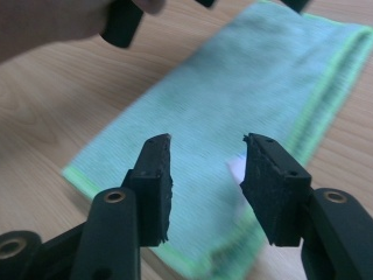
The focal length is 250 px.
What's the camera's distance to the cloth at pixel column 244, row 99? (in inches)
approximately 7.7 inches

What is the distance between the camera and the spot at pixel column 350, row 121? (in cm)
approximately 16.9 centimeters

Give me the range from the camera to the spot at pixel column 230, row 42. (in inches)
approximately 9.4 inches

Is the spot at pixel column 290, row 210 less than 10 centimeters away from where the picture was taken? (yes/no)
yes

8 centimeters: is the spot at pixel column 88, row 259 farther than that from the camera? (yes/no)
no

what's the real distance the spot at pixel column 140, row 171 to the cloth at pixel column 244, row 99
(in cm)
approximately 13.9 centimeters

